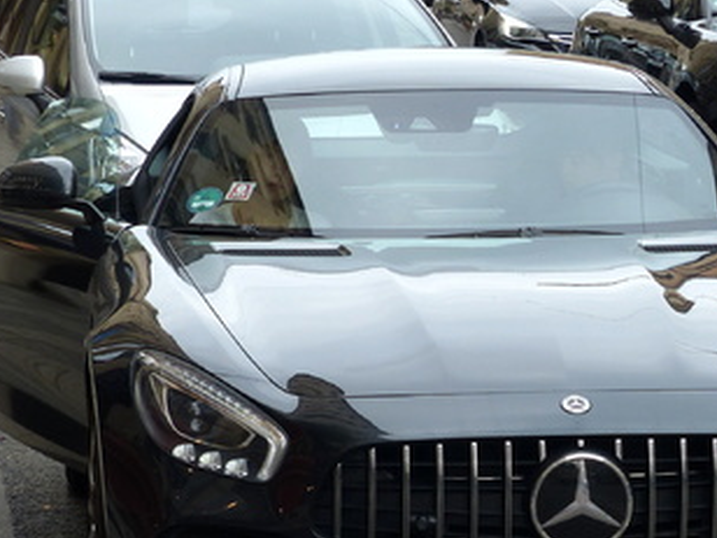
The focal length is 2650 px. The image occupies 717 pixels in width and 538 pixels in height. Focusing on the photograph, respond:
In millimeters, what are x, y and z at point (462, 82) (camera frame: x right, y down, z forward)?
(270, -486, 6907)

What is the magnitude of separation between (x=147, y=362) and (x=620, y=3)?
10.9 m

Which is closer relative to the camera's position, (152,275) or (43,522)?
(152,275)

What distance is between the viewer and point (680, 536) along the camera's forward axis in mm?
5138

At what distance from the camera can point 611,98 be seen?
6959 mm

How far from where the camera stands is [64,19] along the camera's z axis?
10.6 metres

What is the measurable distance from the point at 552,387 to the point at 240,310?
2.56 feet

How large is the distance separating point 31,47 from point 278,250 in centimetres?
511

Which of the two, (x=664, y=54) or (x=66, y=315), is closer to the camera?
(x=66, y=315)

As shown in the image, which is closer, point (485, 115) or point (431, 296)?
point (431, 296)

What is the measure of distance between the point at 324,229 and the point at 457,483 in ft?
4.57

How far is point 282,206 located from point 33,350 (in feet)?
2.70

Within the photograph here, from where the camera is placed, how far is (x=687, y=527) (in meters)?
5.14

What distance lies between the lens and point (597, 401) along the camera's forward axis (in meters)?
5.18

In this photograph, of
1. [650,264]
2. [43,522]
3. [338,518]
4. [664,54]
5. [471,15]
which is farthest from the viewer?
[471,15]

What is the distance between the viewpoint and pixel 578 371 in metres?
5.28

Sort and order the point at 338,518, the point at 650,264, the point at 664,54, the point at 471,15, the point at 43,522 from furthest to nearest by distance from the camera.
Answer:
the point at 471,15 > the point at 664,54 > the point at 43,522 > the point at 650,264 > the point at 338,518

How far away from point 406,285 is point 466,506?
0.82 m

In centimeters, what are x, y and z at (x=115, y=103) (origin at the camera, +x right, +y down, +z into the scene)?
(-90, -61, 988)

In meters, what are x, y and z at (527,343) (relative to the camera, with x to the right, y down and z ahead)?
(0.35, 0.15, 5.42)

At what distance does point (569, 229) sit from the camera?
6.43 metres

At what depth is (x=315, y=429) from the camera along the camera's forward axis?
5.14m

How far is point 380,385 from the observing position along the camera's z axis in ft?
17.2
